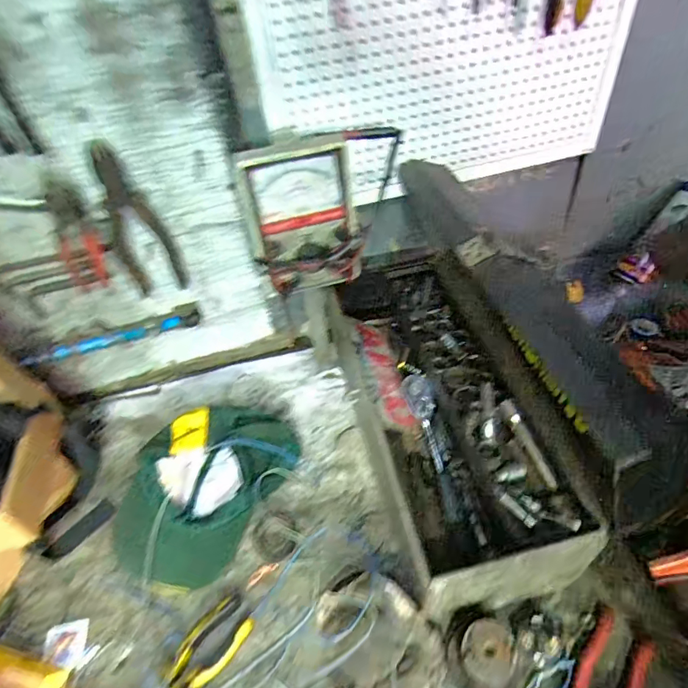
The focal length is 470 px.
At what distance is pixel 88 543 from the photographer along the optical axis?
63.8cm

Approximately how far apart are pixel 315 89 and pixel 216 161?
15.2 cm

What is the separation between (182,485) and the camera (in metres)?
0.642

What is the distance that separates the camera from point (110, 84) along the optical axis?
1.689ft

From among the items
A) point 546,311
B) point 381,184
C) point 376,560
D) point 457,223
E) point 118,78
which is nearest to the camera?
point 118,78

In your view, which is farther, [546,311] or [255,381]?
[546,311]

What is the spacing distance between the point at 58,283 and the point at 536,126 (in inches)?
28.14

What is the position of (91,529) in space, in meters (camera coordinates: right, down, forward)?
(-0.353, 0.260, 0.655)

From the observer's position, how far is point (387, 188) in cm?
68.9

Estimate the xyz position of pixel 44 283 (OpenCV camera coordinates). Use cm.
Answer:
(-41.0, -8.3, 64.1)

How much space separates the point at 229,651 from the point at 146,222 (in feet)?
1.738

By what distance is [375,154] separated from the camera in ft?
2.119

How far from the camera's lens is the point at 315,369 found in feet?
2.661

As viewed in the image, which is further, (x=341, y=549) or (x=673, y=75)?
(x=673, y=75)

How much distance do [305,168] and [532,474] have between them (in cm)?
43.1

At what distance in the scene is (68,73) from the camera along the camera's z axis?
0.497 meters

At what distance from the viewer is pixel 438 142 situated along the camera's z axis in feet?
2.157

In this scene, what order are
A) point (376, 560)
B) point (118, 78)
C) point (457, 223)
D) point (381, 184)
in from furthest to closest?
point (457, 223), point (381, 184), point (376, 560), point (118, 78)

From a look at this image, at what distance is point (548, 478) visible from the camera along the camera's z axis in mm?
509

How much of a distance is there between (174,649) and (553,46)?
84.2 centimetres

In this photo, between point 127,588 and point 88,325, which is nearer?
point 127,588

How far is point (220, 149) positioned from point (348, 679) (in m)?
0.616

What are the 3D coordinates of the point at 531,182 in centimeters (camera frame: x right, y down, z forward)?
(31.0, -26.8, 77.3)
